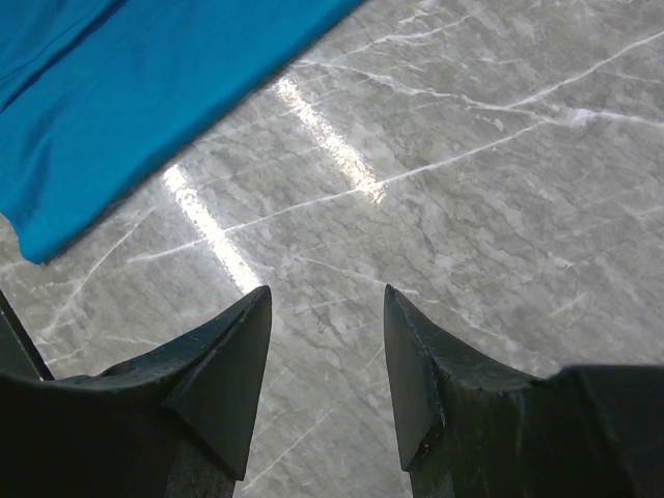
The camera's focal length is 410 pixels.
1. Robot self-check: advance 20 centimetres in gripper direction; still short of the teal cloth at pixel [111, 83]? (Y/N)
Y
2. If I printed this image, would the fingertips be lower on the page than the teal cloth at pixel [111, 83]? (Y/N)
Y
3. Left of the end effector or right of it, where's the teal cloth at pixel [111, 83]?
left
